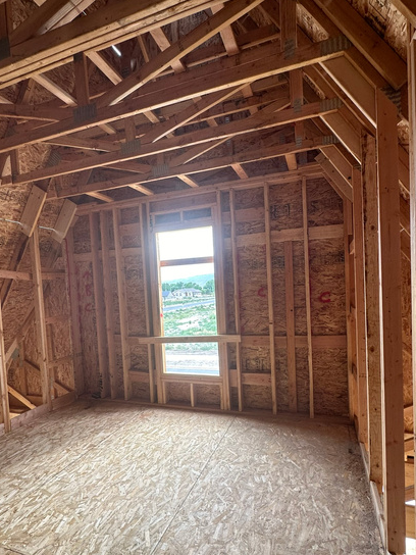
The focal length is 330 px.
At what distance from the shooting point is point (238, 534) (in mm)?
2219

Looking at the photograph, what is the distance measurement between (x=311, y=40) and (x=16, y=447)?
4.87 metres

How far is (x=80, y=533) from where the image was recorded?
2269 millimetres

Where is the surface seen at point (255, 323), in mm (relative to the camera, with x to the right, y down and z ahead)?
(660, 674, 4679)

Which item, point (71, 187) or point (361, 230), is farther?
point (71, 187)

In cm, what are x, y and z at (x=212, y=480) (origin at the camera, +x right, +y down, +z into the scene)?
(4, 185, 290)

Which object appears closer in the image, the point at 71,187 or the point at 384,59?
the point at 384,59

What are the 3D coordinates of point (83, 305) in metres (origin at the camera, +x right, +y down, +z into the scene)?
(-2.16, 0.51, 5.67)

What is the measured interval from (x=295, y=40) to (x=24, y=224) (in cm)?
402

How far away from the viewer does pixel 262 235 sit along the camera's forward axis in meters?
4.65

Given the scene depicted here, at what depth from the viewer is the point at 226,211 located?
4.84 m

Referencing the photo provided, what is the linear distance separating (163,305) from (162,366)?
3.14 feet

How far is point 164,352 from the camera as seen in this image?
16.9ft

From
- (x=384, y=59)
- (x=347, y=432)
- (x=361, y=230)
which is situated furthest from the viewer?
(x=347, y=432)

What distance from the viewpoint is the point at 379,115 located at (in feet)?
6.05

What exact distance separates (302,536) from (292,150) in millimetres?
3343

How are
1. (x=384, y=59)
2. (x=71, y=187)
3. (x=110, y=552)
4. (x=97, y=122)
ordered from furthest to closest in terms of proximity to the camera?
(x=71, y=187) → (x=97, y=122) → (x=110, y=552) → (x=384, y=59)

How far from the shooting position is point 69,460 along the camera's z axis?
3346 millimetres

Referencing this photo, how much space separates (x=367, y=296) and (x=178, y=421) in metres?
2.98

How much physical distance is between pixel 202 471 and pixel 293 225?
3.17m

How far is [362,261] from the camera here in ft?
10.3

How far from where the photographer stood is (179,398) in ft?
16.7

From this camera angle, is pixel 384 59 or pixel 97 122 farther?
pixel 97 122
